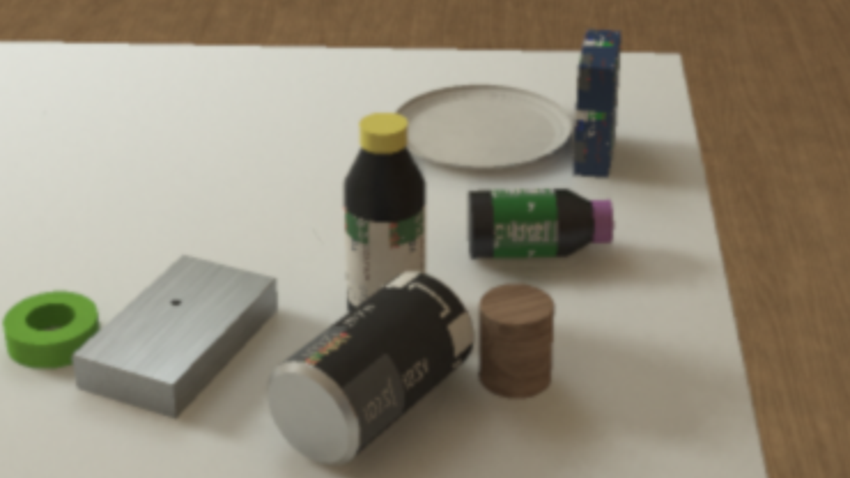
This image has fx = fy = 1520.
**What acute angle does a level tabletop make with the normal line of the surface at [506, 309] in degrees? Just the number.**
89

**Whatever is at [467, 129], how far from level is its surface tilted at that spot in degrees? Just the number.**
0

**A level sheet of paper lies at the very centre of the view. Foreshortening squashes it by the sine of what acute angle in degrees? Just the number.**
31

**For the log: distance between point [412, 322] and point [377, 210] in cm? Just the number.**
8.6

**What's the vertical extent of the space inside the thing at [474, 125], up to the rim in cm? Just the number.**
0.8

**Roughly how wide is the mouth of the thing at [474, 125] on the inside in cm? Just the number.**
14.1

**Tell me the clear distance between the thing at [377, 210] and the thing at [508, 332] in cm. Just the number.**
5.9

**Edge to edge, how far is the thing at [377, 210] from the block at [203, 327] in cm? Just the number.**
4.6

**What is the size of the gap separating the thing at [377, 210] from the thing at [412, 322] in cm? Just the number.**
1.3

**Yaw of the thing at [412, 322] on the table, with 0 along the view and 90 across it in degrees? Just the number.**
35

